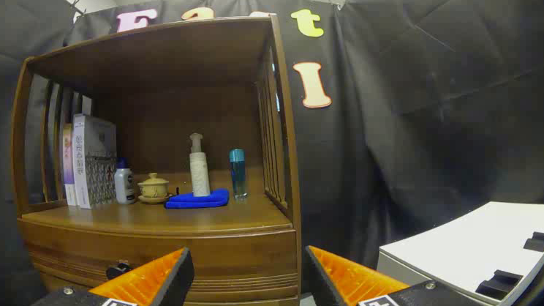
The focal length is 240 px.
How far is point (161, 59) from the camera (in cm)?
48.4
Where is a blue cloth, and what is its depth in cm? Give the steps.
Position in the image: (185, 200)
Opposite edges: (164, 205), (228, 196)
Span in the image = √((228 - 164)² + (205 - 196)²) = 65 px
Physical span ≈ 14.9 cm
Depth = focal length × physical span / span in the image = 240 × 14.9 / 65 = 55.0 cm
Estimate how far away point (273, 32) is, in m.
0.337
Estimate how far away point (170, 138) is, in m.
0.701
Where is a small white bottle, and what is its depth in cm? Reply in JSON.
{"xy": [123, 173], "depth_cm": 55.9}
